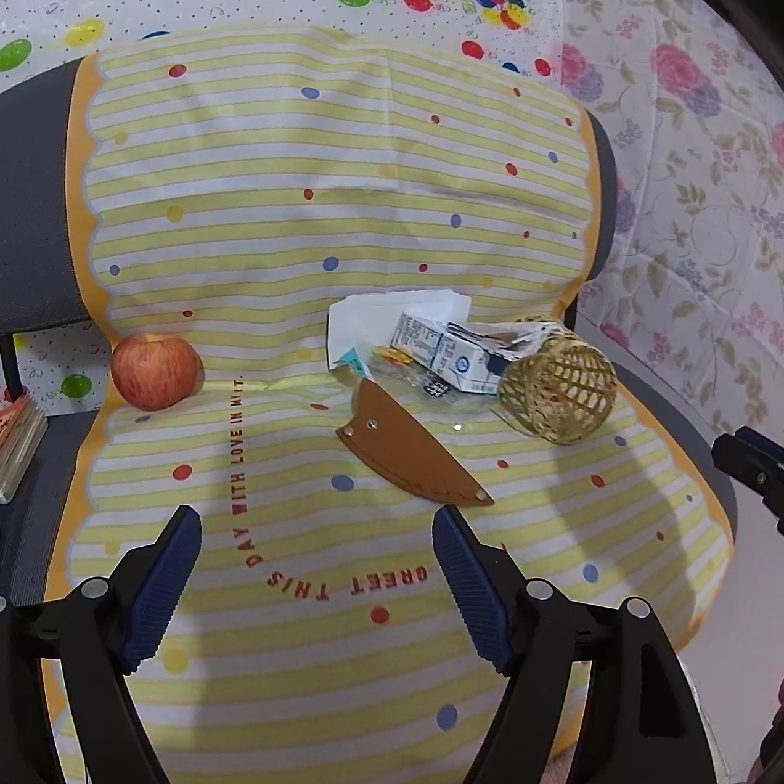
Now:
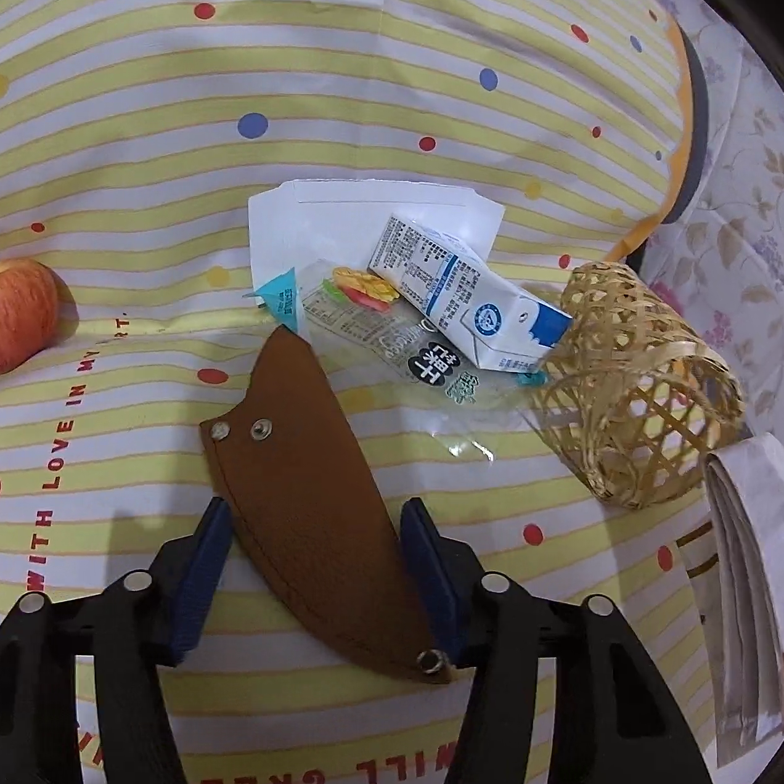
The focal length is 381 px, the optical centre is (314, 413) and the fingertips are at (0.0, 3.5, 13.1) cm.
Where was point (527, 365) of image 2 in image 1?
[487, 387]
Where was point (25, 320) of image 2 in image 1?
[186, 372]
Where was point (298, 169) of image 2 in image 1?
[353, 288]
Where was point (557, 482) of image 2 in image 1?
[514, 443]
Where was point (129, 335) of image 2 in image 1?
[245, 390]
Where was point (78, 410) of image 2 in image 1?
[242, 425]
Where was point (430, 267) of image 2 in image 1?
[429, 341]
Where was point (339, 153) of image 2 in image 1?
[376, 278]
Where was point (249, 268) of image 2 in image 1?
[325, 348]
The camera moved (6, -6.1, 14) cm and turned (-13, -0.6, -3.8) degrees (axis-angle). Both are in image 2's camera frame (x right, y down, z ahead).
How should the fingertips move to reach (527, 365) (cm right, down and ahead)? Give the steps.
In image 1: (487, 387)
Lens distortion: too large to triangulate
Depth ≈ 16.7 cm
Right of the camera ≈ 10.6 cm
Down from the camera ≈ -2.4 cm
From the fingertips = (right, down, depth) - fingertips = (10.6, -2.4, 16.7) - (0.0, 3.5, 13.1) = (10.6, -5.9, 3.6) cm
If I closed now, would that point be between the fingertips? no
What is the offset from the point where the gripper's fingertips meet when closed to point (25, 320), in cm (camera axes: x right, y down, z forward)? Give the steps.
In image 1: (186, 372)
Lens distortion: too large to triangulate
Depth ≈ 16.9 cm
Right of the camera ≈ -16.8 cm
Down from the camera ≈ -5.4 cm
From the fingertips = (right, down, depth) - fingertips = (-16.8, -5.4, 16.9) - (0.0, 3.5, 13.1) = (-16.8, -8.9, 3.8) cm
If I closed now, would that point be between the fingertips? no
